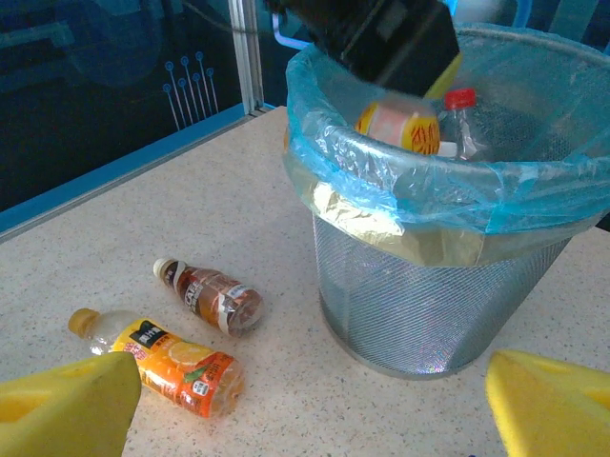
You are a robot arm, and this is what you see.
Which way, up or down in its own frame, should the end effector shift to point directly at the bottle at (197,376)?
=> down
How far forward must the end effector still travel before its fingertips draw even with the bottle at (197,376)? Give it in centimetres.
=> 18.0 centimeters
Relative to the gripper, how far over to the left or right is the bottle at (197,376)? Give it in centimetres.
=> left: 10.3 centimeters
